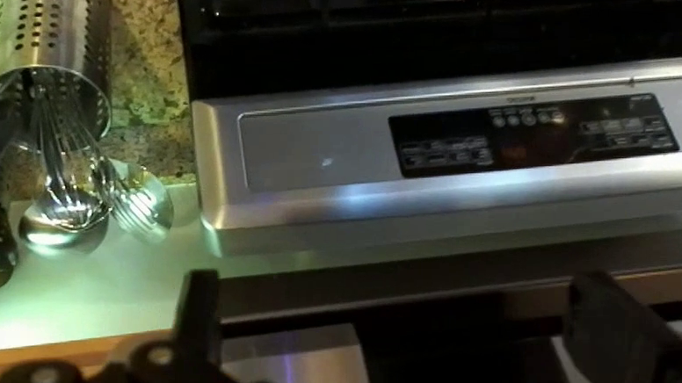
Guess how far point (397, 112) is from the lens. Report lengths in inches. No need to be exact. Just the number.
29
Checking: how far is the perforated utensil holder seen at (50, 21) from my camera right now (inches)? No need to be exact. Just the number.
24
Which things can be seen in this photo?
A stainless steel stove with a control panel, a perforated metal utensil holder, metal kitchen utensils, a countertop and dark gripper parts.
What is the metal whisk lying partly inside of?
A perforated metal cylinder.
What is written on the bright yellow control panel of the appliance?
The control panel is black, not yellow.
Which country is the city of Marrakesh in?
Marrakesh is in Morocco.
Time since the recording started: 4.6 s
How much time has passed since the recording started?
4.6 s
